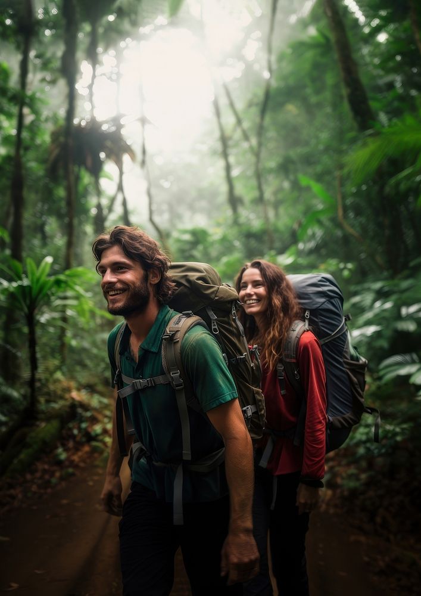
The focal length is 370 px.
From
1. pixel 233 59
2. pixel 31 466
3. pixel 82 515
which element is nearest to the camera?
pixel 82 515

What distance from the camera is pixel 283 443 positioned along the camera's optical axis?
2291 millimetres

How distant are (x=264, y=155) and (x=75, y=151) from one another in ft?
25.1

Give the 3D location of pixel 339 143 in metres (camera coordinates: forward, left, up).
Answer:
(8.34, -2.87, 3.43)

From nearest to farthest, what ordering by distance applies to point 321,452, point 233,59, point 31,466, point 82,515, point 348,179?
point 321,452
point 82,515
point 31,466
point 348,179
point 233,59

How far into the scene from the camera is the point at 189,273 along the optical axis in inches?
77.0

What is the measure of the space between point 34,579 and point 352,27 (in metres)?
11.7

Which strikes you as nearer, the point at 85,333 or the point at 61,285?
the point at 61,285

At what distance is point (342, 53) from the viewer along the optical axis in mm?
6090

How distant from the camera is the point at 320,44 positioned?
27.2 feet

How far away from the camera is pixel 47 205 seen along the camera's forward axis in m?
8.88

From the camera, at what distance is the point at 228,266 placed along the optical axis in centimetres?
1046

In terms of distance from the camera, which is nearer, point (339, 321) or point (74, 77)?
point (339, 321)

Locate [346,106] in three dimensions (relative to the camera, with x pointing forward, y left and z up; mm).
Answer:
(7215, -2619, 3682)

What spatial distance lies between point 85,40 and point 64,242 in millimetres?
6512

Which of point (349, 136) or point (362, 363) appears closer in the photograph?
point (362, 363)

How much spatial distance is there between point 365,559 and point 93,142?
910 centimetres

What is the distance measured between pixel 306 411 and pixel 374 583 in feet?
7.34

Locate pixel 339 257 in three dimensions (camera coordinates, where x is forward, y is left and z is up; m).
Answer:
(8.38, -2.88, 0.90)

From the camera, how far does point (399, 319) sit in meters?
4.96

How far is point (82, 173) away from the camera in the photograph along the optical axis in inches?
378

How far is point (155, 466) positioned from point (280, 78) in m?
12.9

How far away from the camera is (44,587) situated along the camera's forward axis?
112 inches
